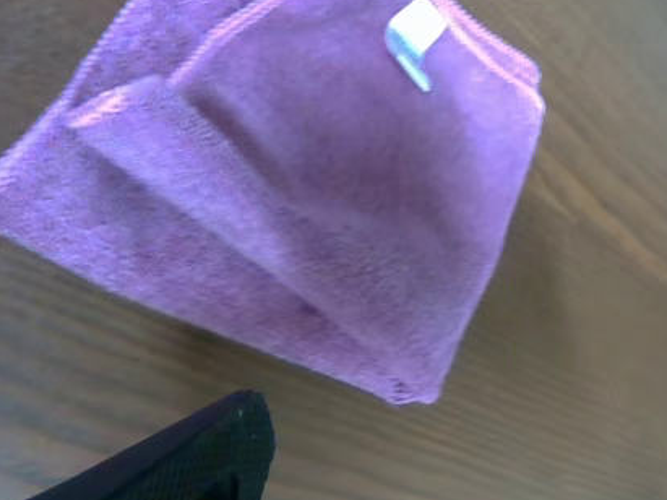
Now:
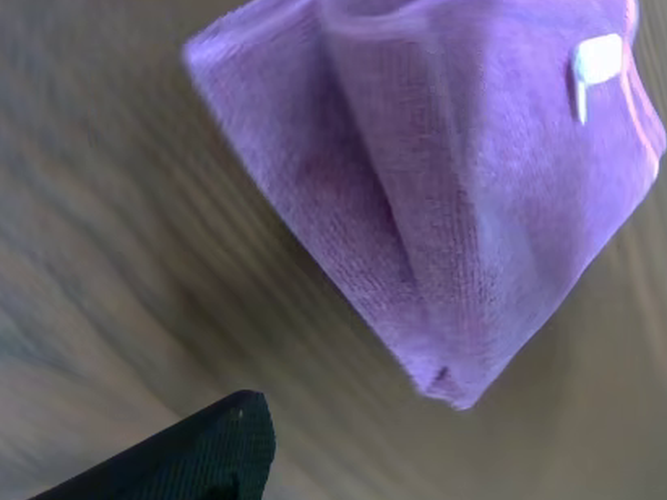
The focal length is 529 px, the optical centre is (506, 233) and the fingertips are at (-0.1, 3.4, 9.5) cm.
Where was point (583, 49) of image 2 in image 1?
[394, 24]
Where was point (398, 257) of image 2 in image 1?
[287, 294]
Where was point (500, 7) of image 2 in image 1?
[280, 25]
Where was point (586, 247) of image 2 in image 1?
[496, 202]
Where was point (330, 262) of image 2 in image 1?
[222, 327]
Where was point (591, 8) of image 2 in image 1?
out of view
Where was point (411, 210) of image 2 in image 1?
[253, 250]
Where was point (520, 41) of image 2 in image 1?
[326, 46]
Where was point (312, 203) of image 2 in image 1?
[168, 285]
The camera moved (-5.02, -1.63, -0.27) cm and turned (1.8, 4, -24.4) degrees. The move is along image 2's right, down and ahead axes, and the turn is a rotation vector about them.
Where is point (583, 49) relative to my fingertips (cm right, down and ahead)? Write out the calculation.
Match in image 1: (394, 24)
Lens distortion: small
Corrected for the turn = (394, 24) rotated by (-1.8, -4, 24.4) degrees = (451, 5)
Parallax in x = 451 − 583 = -132 px
Pixels from centre = 451 − 506 = -55 px
Depth = (focal length × move right − pixels from centre × move ahead) ÷ parallax = (529 × (-5.02) − (-55) × (-0.27)) ÷ (-132) = (-2655.58 − 14.85) ÷ (-132) = -2670.43 ÷ (-132) = 20.2 cm
Right of the camera = (x − centre x) × depth ÷ focal length = (583 − 506) × 20.2 ÷ 529 = 2.9 cm
Down from the camera = (y − centre y) × depth ÷ focal length = (49 − 233) × 20.2 ÷ 529 = -7.0 cm
From the fingertips = (right, down, depth) − fingertips = (2.9, -7.0, 20.2) − (-0.1, 3.4, 9.5) = (3.0, -10.4, 10.7) cm
Would the fingertips close on that exact spot? no
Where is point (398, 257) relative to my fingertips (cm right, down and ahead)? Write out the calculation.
Match in image 1: (287, 294)
Lens distortion: small
Corrected for the turn = (287, 294) rotated by (-1.8, -4, 24.4) degrees = (234, 205)
Parallax in x = 234 − 398 = -164 px
Pixels from centre = 234 − 506 = -272 px
Depth = (focal length × move right − pixels from centre × move ahead) ÷ parallax = (529 × (-5.02) − (-272) × (-0.27)) ÷ (-164) = (-2655.58 − 73.44) ÷ (-164) = -2729.02 ÷ (-164) = 16.6 cm
Right of the camera = (x − centre x) × depth ÷ focal length = (398 − 506) × 16.6 ÷ 529 = -3.4 cm
Down from the camera = (y − centre y) × depth ÷ focal length = (257 − 233) × 16.6 ÷ 529 = 0.8 cm
From the fingertips = (right, down, depth) − fingertips = (-3.4, 0.8, 16.6) − (-0.1, 3.4, 9.5) = (-3.3, -2.6, 7.1) cm
Would the fingertips close on that exact spot? no
